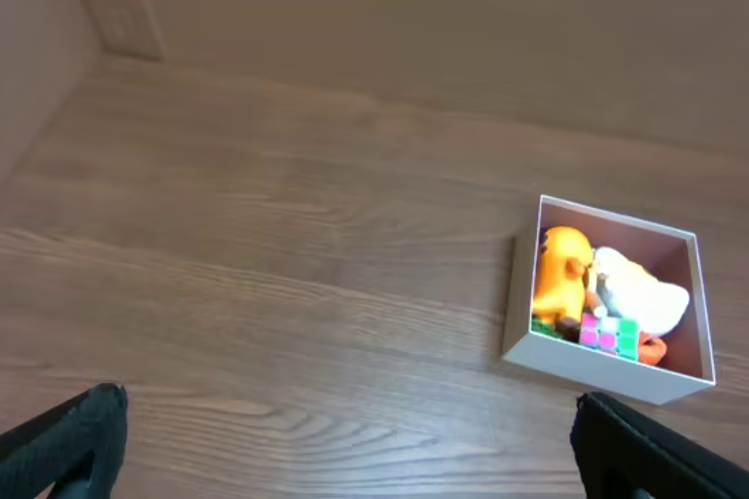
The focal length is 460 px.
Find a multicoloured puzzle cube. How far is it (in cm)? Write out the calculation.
Location: (611, 334)
Edges: (608, 352), (612, 317)
Span in pixels = √((612 - 608)² + (352 - 317)²) = 35 px
Real span ≈ 4.1 cm
Distance = focal length × real span / span in pixels = 460 × 4.1 / 35 = 53.9 cm
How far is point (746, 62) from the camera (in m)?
0.64
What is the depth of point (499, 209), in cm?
67.7
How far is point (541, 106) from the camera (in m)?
0.76
